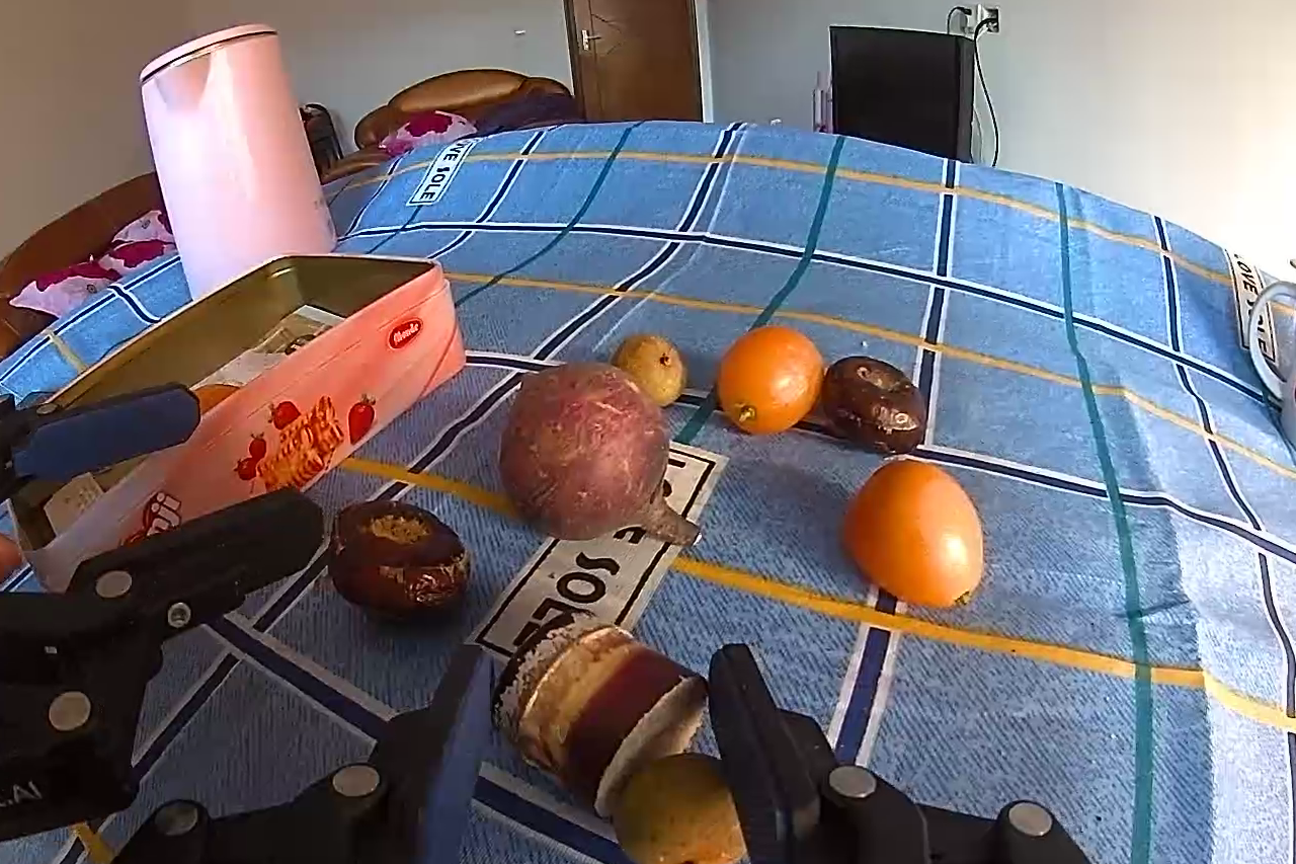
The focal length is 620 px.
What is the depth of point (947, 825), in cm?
6.5
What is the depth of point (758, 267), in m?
0.314
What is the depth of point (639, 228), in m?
0.362
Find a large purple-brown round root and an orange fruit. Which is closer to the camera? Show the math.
Large purple-brown round root: at (588, 448), depth ≈ 14.7 cm
Orange fruit: at (771, 379), depth ≈ 19.2 cm
Comparison: 14.7 < 19.2
Closer to the camera: large purple-brown round root
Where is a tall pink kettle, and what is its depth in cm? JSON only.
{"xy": [229, 154], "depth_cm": 34.8}
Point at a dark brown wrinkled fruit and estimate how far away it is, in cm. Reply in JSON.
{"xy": [398, 559], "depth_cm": 14.6}
